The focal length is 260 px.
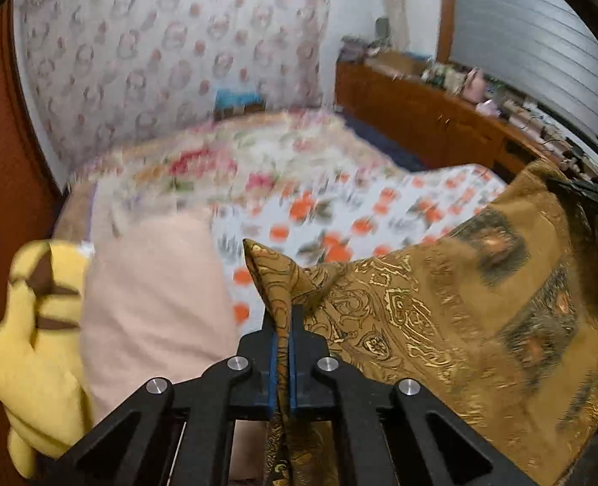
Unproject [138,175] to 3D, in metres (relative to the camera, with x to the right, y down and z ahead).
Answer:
(-0.610, -0.262, 0.838)

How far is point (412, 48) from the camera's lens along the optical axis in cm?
147.6

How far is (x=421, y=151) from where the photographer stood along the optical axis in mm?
1483

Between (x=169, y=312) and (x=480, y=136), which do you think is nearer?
(x=169, y=312)

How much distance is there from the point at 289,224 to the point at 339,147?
0.84 meters

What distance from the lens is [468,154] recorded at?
1.17 metres

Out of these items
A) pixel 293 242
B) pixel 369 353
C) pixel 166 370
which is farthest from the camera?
pixel 293 242

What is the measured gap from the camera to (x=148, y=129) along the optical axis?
1508mm

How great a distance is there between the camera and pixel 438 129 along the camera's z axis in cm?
129.3

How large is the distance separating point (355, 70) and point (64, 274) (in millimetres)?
2156

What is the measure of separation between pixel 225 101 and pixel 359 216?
1726 mm

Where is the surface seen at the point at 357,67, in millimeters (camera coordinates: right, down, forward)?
(477, -1360, 1663)

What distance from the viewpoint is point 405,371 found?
15.7cm

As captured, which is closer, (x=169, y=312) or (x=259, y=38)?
(x=169, y=312)

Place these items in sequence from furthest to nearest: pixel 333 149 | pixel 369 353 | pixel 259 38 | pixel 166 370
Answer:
pixel 259 38 > pixel 333 149 > pixel 369 353 > pixel 166 370

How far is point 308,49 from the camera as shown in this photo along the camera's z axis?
161.5 centimetres

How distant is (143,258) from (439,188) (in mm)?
389

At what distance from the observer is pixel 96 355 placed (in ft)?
0.45

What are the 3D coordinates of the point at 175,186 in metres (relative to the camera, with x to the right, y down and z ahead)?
(-0.404, -0.187, 0.778)

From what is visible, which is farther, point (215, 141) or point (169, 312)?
point (215, 141)

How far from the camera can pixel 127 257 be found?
189 millimetres

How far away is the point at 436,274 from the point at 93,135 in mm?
2052

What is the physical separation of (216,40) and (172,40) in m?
0.31
